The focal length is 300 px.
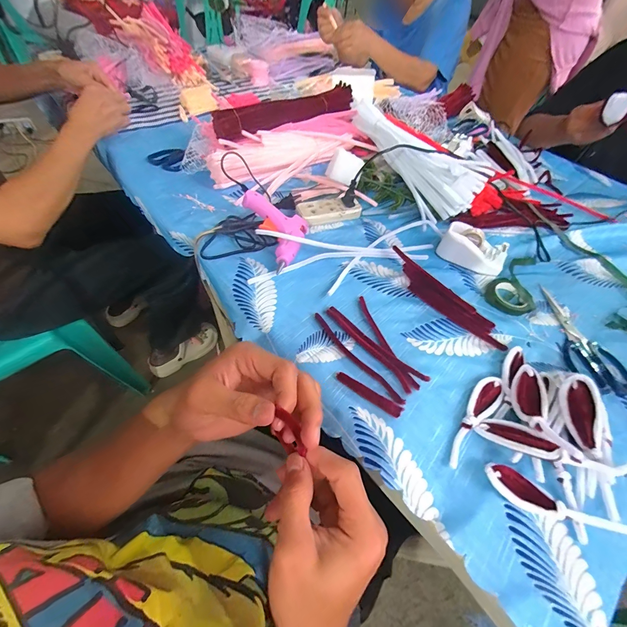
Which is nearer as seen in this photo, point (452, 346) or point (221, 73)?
point (452, 346)

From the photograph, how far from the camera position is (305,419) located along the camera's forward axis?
21.7cm

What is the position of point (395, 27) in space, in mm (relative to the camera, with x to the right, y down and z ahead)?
(291, -1009, 1061)

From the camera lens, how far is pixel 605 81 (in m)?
0.755

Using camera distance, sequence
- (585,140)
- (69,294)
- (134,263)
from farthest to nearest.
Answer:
(134,263)
(69,294)
(585,140)

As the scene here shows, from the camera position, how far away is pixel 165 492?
0.388 metres

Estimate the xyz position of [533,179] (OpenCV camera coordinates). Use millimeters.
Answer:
(474, -290, 648)

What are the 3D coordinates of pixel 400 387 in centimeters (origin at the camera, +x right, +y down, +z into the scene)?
(10.0, 8.5, 34.5)

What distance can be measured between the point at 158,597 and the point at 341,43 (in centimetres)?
121.7

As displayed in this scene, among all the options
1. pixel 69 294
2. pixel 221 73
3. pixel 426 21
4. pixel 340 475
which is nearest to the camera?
pixel 340 475

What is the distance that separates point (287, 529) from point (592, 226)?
0.745 meters

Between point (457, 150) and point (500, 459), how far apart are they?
24.50 inches

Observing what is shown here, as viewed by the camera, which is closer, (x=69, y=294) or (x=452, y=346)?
(x=452, y=346)

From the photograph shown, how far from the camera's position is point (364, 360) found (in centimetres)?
36.3

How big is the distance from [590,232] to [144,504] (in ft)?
2.824

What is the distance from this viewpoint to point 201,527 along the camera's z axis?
1.163 ft

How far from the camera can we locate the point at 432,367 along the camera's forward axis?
1.205 ft

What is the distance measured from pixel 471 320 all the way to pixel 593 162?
0.754 m

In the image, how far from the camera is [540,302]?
45.4cm

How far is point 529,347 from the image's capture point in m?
0.401

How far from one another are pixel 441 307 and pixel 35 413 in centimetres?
135.0

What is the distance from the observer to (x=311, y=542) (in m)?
0.199

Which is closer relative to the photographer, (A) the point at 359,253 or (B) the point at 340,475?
(B) the point at 340,475
